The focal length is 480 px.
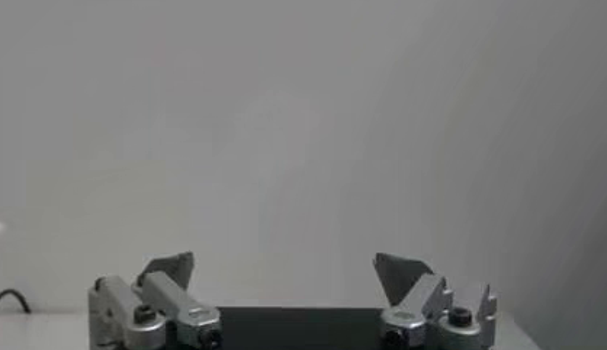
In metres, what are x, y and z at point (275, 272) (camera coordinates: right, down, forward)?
(-0.040, 0.129, 0.641)

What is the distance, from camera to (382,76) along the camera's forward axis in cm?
60.9

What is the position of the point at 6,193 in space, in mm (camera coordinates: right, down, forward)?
(-402, 26, 610)

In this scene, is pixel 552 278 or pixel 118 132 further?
pixel 552 278

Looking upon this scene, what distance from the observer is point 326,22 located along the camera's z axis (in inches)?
23.34

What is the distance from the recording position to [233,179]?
0.617 metres

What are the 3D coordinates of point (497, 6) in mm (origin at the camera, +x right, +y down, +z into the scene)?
(242, -212, 606)

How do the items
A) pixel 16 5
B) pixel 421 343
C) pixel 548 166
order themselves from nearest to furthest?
pixel 421 343 < pixel 16 5 < pixel 548 166

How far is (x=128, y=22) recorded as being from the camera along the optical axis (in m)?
0.578

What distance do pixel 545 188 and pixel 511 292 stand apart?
147 millimetres

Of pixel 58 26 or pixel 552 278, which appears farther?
pixel 552 278

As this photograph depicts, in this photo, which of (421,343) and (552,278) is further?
(552,278)

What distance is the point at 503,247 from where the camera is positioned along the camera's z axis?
66.0 centimetres

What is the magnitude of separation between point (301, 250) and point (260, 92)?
0.705 ft

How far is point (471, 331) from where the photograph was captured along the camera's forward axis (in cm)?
14.8

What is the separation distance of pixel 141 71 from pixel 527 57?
493 mm

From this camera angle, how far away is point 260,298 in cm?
64.4

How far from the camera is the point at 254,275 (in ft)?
2.100

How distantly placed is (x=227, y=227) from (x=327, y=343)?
0.490 metres

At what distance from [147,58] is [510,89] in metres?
0.466

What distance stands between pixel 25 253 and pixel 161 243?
0.622 feet

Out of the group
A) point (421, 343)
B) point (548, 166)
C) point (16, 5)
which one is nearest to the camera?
point (421, 343)

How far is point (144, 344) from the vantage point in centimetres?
13.8
